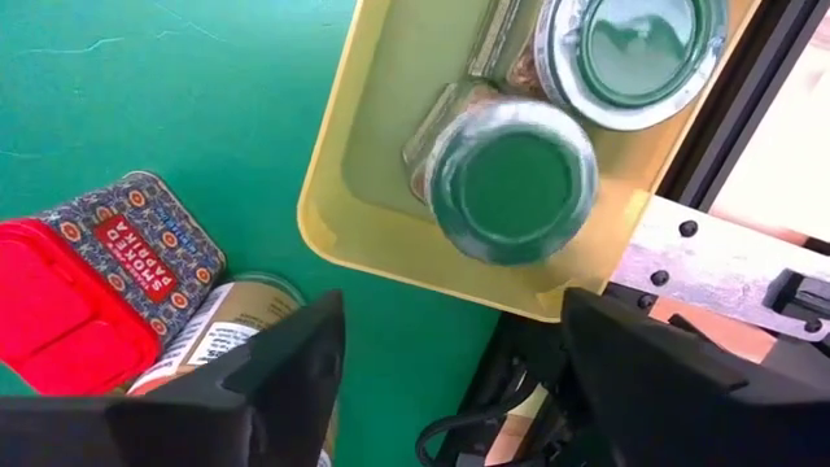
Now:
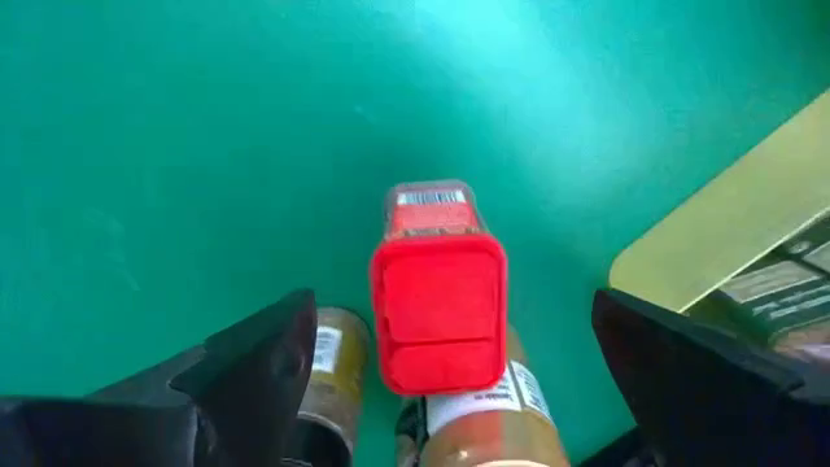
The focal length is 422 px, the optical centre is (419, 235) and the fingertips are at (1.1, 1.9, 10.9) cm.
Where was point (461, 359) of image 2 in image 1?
[80, 351]
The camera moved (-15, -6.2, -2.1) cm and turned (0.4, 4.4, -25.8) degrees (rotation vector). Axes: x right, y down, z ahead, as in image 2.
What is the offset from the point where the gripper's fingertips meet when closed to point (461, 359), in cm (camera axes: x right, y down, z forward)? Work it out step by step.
In image 1: (80, 351)
Lens distortion: small
Without the rotation = (80, 351) rotated by (-0.4, -4.4, 25.8) degrees = (4, 184)
Parallax in x = 4 - 461 = -457 px
Pixels from centre = 4 - 419 = -415 px
Depth = (focal length × move right - pixels from centre × move ahead) / parallax = (422 × (-15) - (-415) × (-2.1)) / (-457) = (-6330 - 871.5) / (-457) = -7201.5 / (-457) = 15.8 cm
Right of the camera = (x - centre x) × depth / focal length = (461 - 419) × 15.8 / 422 = 1.6 cm
Down from the camera = (y - centre y) × depth / focal length = (359 - 235) × 15.8 / 422 = 4.6 cm
From the fingertips = (right, down, depth) - fingertips = (1.6, 4.6, 15.8) - (1.1, 1.9, 10.9) = (0.5, 2.7, 4.9) cm
Would closing now pinch that exact spot? no
